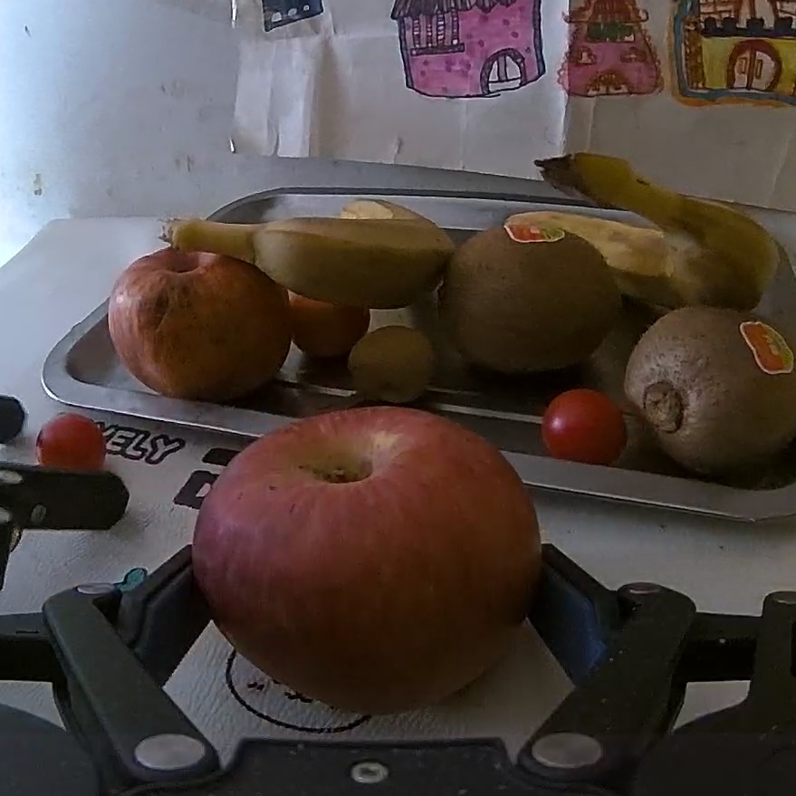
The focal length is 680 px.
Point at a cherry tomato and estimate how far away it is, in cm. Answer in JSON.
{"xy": [580, 421], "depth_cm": 19.6}
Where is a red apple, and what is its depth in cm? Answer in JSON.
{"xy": [369, 561], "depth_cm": 10.4}
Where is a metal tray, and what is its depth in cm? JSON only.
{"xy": [82, 372], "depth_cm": 27.2}
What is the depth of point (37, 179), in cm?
46.3
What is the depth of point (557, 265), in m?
0.22
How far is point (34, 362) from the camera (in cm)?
29.7
